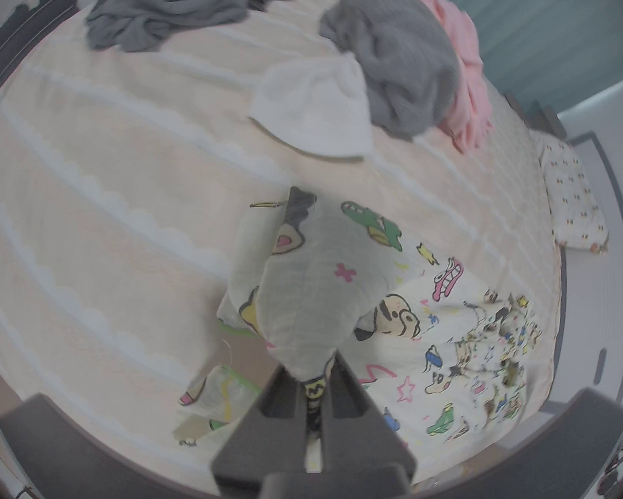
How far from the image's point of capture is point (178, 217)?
0.379ft

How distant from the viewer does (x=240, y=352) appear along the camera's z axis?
0.387 feet

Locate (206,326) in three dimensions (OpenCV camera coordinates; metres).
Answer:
(-0.067, 0.050, 0.114)

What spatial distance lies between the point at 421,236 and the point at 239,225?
0.547 feet

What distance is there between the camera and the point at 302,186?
5.76 inches

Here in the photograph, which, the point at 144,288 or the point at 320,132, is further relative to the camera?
the point at 320,132

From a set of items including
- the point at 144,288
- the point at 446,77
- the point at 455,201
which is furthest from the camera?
the point at 455,201

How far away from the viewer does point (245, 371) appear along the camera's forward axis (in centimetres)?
11.7

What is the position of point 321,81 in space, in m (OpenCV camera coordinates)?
(0.009, -0.146, 0.138)

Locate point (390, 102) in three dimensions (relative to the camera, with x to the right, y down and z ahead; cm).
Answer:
(7.4, -13.7, 14.8)

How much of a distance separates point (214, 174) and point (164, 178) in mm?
37

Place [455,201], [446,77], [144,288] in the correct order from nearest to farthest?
[144,288], [446,77], [455,201]

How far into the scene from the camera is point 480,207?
0.236 m

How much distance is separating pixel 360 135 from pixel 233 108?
109 mm

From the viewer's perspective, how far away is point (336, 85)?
0.445 ft

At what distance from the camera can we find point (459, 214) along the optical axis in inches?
8.31

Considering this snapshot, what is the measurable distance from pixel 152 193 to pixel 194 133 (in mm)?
56

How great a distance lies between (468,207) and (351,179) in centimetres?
19.3

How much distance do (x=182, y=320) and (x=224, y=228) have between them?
0.216ft

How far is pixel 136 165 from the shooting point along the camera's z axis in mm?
107

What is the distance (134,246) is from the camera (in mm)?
103

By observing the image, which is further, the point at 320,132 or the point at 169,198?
the point at 320,132

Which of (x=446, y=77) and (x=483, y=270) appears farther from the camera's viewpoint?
(x=483, y=270)
